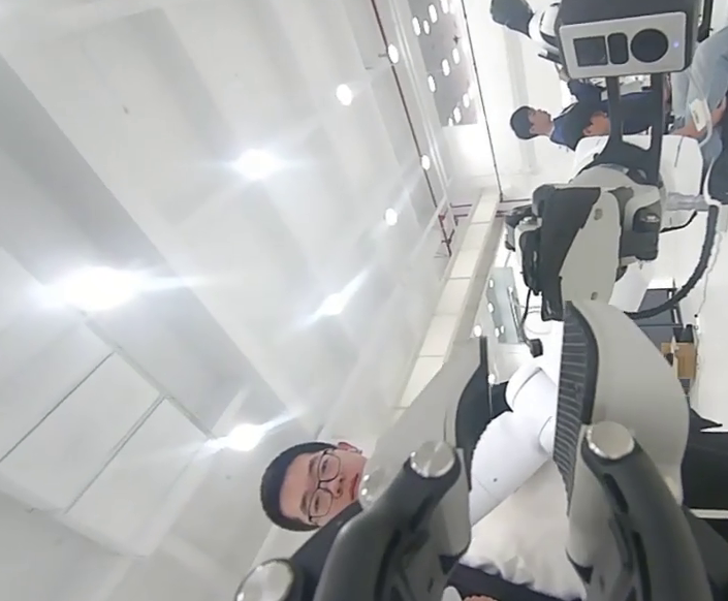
<question>Checking: how far is the spot at [376, 98] from my camera right now (meters)? Round it. Digits only.</question>
<answer>5.7</answer>
<question>Determine the distance from the spot at [46, 366] to the spot at [232, 299]. I need it in meters. Round it. Digits only.</question>
<answer>1.2</answer>
<question>How far back from the lens is the spot at [232, 299] (meters)? Round it. Digits only.</question>
<answer>4.1</answer>
<question>how far is it the spot at [376, 98] to the spot at [128, 219]
I need it in meters. Round it. Digits only.</question>
<answer>3.1</answer>
<question>What's the distance from my viewpoint to the spot at [114, 415] (meters)? Round it. Digits only.</question>
<answer>3.6</answer>
<question>From this vantage point, how far off is the spot at [41, 286] (meters)? Round it. Digits only.</question>
<answer>3.4</answer>
<question>camera to the spot at [128, 219] distance pls
I need it in meters. Round it. Digits only.</question>
<answer>3.7</answer>
